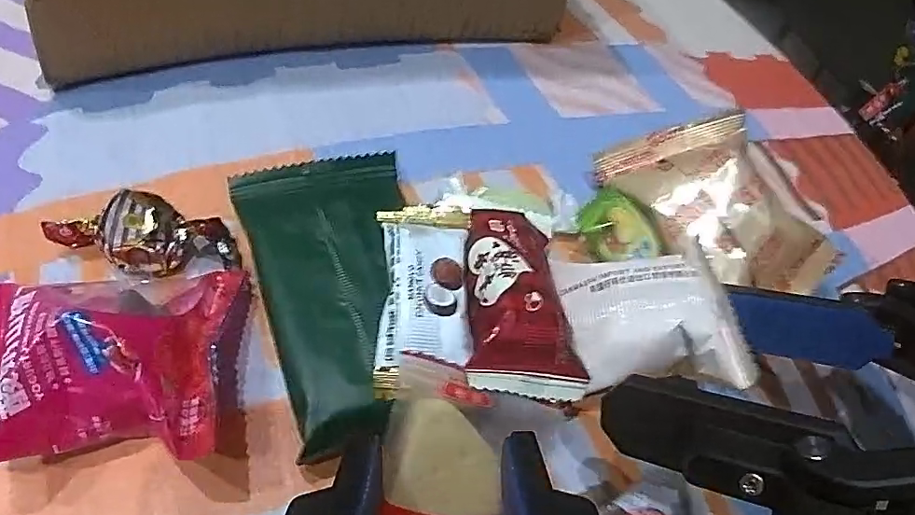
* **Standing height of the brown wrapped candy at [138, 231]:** 1.9 centimeters
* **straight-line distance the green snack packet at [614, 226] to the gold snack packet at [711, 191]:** 3.7 centimeters
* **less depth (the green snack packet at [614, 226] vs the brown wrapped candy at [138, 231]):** The brown wrapped candy
